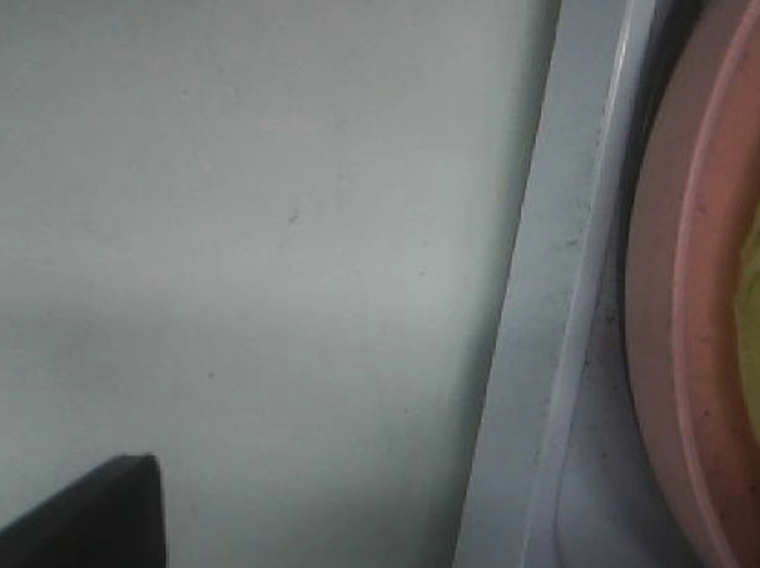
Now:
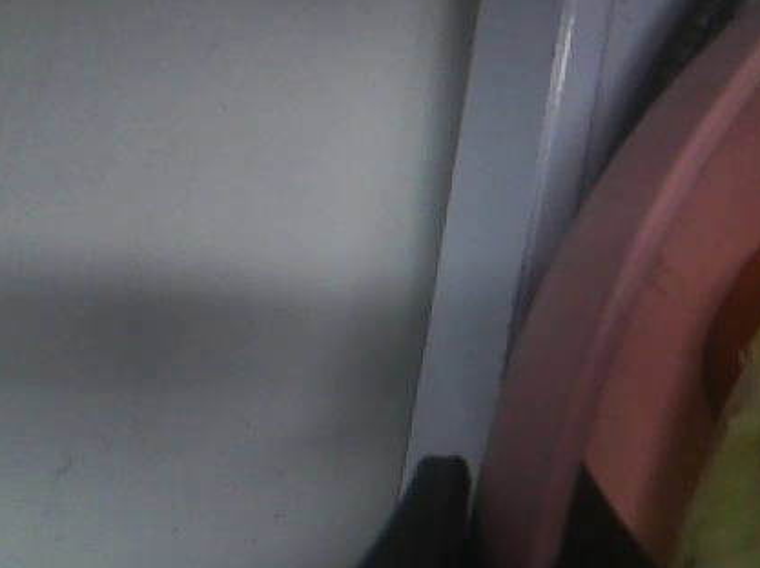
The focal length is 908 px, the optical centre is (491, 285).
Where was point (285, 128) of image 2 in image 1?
out of view
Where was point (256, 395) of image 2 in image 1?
[410, 175]
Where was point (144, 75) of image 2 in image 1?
out of view
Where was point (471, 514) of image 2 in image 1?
on the gripper
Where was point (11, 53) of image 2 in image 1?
out of view
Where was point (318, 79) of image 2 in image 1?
out of view
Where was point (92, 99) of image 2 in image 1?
out of view
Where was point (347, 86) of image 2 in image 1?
out of view
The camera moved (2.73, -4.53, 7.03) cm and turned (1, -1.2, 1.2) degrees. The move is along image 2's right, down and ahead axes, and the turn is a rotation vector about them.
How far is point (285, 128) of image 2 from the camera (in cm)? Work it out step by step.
Same point in image 1: out of view, so can't triangulate
Depth ≈ 16.8 cm
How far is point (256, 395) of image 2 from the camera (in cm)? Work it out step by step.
Same point in image 1: (410, 175)
Lens distortion: small
Without the rotation = (410, 175) rotated by (-1, 1.2, -1.2) degrees = (427, 193)
Shift in y = 193 - 395 = -202 px
Pixels from centre = 193 - 285 = -92 px
Depth = (focal length × move down - pixels from centre × move ahead) / shift = (908 × (-4.53) - (-92) × 7.03) / (-202) = (-4113.24 - (-646.76)) / (-202) = -3466.48 / (-202) = 17.2 cm
